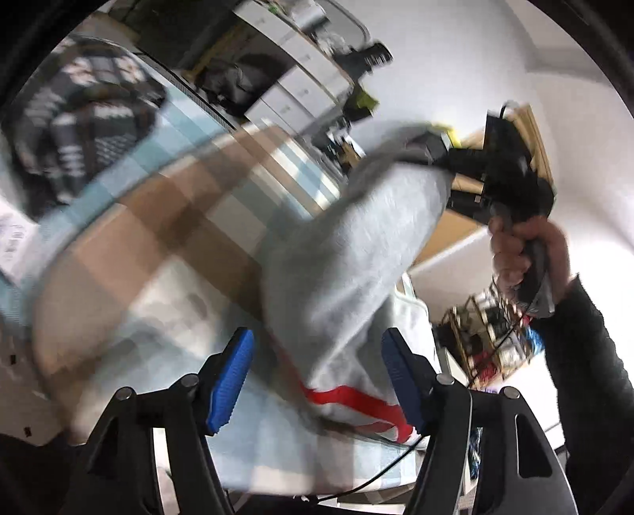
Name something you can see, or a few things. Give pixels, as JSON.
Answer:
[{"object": "large grey knit garment", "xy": [357, 246]}]

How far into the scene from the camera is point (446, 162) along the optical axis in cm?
17.0

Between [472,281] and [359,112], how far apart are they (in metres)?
1.549

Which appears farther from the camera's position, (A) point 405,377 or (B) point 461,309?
(B) point 461,309

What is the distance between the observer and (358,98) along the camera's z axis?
1.109 meters

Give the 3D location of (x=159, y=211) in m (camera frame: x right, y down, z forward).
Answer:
(-0.111, -0.042, 0.147)

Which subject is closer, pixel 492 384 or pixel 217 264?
pixel 217 264

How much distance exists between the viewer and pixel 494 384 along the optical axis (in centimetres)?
106.3

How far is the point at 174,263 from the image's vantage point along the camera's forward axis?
0.141 metres

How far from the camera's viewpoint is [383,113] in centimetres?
135.4

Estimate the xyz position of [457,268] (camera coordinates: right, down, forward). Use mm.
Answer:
(1261, -12, 1924)

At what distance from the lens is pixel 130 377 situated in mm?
87

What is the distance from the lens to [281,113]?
1081mm

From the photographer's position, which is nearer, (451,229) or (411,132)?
(411,132)

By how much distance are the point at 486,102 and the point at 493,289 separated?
137.2 cm

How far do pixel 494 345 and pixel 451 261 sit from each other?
3.385 feet

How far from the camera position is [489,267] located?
5.491 ft

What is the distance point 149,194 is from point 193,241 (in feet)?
0.169
